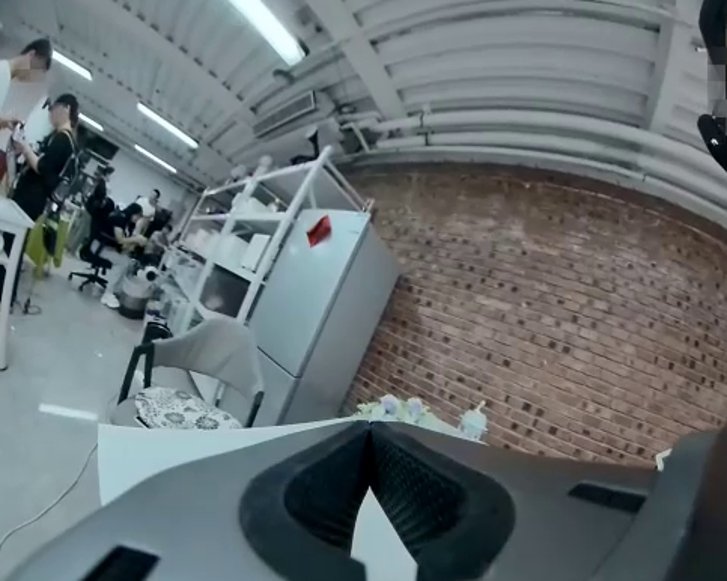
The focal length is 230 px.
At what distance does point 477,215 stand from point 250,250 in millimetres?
1618

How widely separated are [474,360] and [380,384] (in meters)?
0.60

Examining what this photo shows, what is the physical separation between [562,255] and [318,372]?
1545 millimetres

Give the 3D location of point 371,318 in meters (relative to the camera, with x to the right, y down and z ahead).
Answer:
(0.046, 0.170, 1.380)

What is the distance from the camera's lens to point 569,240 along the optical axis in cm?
109.2

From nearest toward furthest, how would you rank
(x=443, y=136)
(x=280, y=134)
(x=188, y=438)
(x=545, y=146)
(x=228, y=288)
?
(x=188, y=438) → (x=545, y=146) → (x=443, y=136) → (x=228, y=288) → (x=280, y=134)

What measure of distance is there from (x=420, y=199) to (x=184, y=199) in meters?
5.62

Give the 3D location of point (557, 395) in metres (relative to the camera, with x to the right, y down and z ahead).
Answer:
(0.995, 0.517, 0.877)

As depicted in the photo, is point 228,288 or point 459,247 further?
point 228,288

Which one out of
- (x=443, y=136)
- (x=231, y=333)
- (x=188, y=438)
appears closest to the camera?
(x=188, y=438)

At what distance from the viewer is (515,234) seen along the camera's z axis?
4.203 feet

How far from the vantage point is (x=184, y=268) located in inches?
89.67

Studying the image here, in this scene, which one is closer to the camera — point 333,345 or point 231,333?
point 231,333

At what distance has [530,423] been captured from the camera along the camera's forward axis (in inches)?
35.10

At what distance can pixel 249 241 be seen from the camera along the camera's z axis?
2028 millimetres

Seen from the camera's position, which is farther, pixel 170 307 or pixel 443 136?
pixel 170 307

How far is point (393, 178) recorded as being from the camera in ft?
6.52

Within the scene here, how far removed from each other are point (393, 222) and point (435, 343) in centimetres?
102.4

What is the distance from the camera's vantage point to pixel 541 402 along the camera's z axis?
905 mm

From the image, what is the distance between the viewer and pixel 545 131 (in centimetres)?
108.9

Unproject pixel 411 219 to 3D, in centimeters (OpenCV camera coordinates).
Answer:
(37.2, -56.0, 172.3)

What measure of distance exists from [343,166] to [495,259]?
199.3 cm

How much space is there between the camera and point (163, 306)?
81.49 inches
